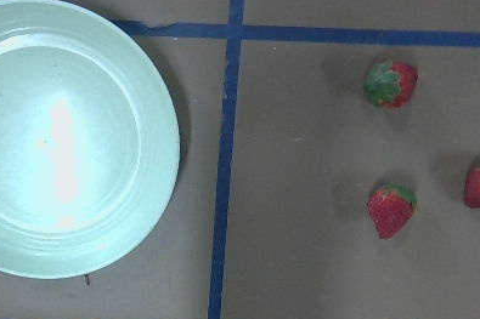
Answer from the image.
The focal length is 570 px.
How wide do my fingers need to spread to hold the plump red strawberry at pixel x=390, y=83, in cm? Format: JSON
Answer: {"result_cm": 3.0}
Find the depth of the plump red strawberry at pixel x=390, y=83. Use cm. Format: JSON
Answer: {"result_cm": 37.0}
